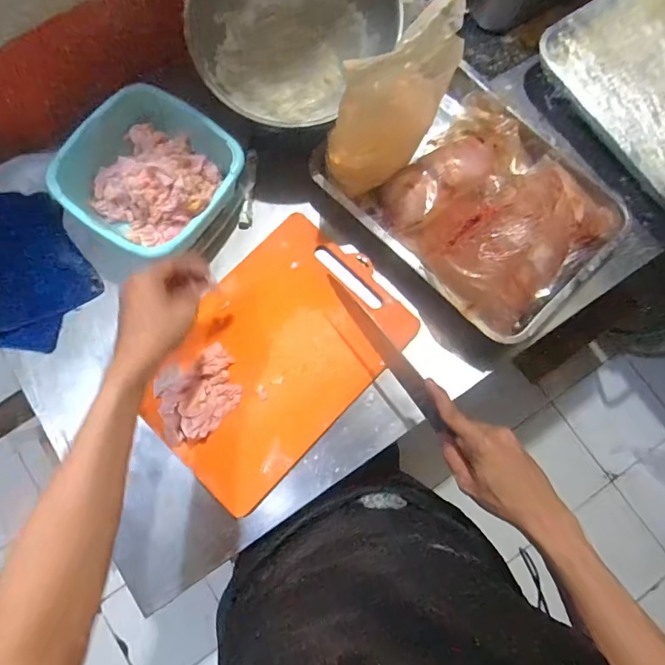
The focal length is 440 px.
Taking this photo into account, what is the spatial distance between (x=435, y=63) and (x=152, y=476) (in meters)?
0.594

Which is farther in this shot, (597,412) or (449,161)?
(597,412)

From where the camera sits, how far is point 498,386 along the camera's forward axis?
1.463m

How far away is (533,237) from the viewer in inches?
20.80

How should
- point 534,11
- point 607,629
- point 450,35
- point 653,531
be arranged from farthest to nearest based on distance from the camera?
point 653,531 > point 534,11 > point 450,35 > point 607,629

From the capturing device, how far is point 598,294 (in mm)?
626

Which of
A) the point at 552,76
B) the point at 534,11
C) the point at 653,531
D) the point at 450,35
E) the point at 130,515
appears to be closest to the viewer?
the point at 450,35

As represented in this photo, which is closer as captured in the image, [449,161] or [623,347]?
[449,161]

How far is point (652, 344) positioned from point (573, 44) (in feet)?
3.692

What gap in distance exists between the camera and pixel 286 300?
0.609m

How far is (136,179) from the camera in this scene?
565 mm

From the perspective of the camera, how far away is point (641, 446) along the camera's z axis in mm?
1403

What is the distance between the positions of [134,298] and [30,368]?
0.968 feet

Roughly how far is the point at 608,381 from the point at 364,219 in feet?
4.112

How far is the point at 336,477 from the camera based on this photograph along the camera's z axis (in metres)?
0.573

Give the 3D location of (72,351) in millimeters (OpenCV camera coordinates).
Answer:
(-361, 26, 609)

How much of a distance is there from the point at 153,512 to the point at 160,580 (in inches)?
3.15

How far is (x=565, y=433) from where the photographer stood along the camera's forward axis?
1.437 meters

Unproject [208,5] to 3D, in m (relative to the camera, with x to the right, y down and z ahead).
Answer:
(-0.161, -0.427, 0.573)

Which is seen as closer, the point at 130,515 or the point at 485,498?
the point at 485,498

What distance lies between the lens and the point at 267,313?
1.982 feet

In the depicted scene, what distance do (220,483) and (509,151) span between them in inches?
23.70

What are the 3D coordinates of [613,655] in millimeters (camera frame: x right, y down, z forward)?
(245, 282, 383)
